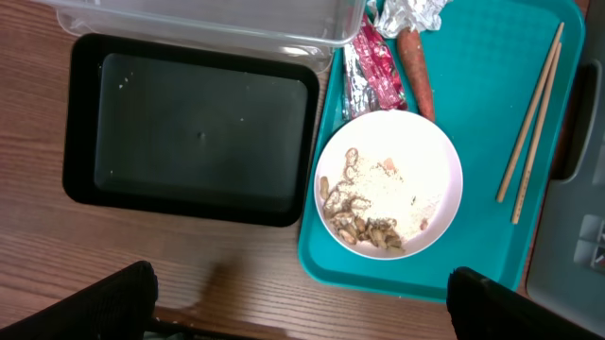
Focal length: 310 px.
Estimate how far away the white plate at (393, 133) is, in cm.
38.5
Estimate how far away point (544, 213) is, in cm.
41.4
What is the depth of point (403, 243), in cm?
40.0
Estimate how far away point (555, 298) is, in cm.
38.5
